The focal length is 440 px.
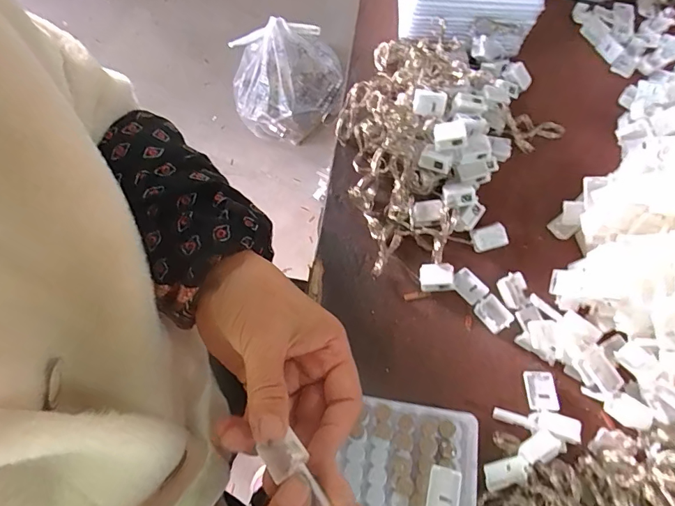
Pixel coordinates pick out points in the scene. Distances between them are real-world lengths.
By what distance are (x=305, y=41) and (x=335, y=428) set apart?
1.236 m

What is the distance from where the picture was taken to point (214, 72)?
144.0cm

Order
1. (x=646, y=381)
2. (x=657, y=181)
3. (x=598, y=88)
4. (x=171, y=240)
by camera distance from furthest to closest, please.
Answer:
(x=598, y=88)
(x=657, y=181)
(x=646, y=381)
(x=171, y=240)

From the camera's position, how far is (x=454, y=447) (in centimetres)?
29.3

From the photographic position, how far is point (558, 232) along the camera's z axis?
0.383 meters

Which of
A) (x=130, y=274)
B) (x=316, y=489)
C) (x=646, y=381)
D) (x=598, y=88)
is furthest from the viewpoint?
(x=598, y=88)

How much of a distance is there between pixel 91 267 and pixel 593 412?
13.74 inches

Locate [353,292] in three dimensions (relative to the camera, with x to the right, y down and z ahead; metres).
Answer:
(0.013, 0.033, 0.363)

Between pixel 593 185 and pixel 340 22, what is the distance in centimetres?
122.5

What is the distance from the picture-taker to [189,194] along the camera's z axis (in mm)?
290

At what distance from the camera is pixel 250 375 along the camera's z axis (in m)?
0.231

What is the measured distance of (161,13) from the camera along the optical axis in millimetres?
1576

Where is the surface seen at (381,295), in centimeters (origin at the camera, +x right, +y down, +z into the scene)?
(3.6, 3.5, 36.3)

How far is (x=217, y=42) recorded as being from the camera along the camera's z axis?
1.470 metres

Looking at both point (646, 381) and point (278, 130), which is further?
point (278, 130)

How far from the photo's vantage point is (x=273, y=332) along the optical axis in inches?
9.39

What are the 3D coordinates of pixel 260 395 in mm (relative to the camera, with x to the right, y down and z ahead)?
(-40, 74, 228)

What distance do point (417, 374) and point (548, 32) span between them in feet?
1.373

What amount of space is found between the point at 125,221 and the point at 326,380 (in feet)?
0.465

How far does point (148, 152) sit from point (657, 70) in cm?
50.1

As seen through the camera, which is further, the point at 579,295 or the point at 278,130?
the point at 278,130

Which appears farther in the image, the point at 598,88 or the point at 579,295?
the point at 598,88

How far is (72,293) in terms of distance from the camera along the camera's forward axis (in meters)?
0.217
